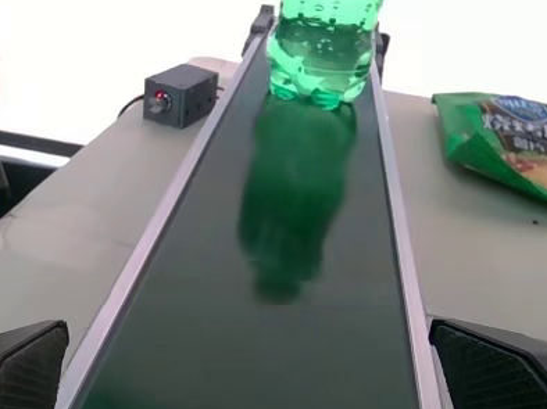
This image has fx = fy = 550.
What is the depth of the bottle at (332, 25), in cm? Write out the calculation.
Real size: about 5.3 cm
Opposite edges: (279, 18), (374, 32)
Size in the image = sqrt((374 - 279)^2 + (32 - 18)^2) = 96 px
Depth = focal length * real size / size in the image = 550 * 5.3 / 96 = 30.4 cm
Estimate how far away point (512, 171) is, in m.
0.36
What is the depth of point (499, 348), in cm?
8.0
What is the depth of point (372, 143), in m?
0.28
